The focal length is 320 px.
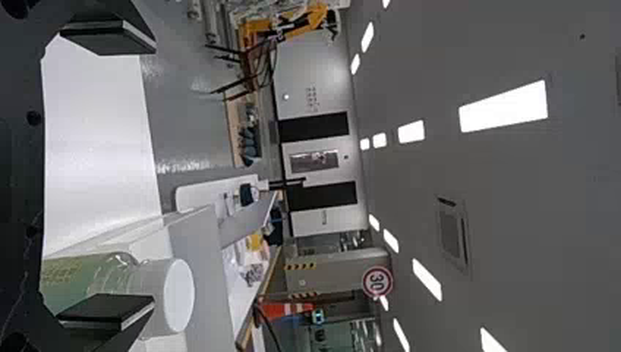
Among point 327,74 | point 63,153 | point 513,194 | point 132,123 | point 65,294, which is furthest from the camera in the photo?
point 327,74

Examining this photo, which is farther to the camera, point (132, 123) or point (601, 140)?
point (601, 140)

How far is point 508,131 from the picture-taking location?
7.874 feet

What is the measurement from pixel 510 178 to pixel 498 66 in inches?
34.26

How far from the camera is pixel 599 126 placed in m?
1.656

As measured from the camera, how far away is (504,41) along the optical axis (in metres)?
2.347

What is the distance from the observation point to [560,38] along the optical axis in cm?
185.4

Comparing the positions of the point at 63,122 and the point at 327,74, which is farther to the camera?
the point at 327,74

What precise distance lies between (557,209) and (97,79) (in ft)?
8.056

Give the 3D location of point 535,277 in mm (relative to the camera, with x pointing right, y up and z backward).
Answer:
(1616, -747, -2264)

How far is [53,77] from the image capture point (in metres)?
0.336

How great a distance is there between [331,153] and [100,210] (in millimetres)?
7709

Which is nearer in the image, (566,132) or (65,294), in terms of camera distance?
(65,294)

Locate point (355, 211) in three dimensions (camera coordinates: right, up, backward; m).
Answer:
(1.149, -0.981, -8.292)

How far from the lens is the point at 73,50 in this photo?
0.369 metres

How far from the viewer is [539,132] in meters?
2.084

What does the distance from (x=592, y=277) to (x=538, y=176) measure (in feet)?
2.188

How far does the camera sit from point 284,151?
8.002m

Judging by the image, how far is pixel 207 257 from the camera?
1.707 feet

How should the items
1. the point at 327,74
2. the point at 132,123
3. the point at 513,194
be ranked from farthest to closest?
the point at 327,74, the point at 513,194, the point at 132,123

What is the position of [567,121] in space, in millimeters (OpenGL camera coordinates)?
(1512, 315, -1852)

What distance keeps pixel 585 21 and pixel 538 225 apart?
1.273 meters

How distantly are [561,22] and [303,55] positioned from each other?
258.05 inches
